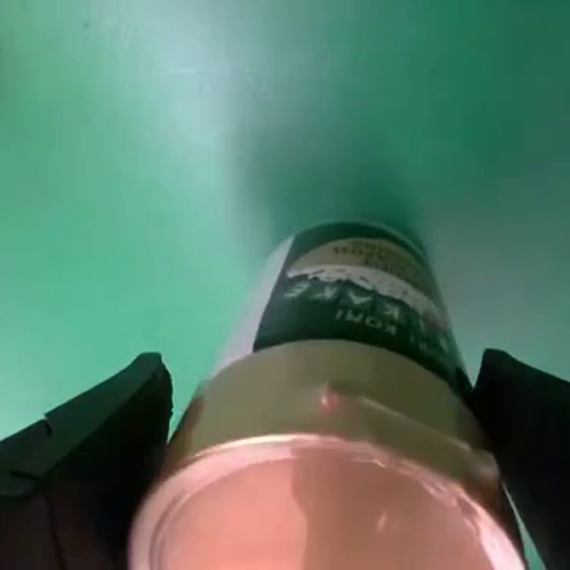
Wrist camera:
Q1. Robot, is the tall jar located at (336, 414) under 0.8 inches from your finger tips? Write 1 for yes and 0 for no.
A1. 0

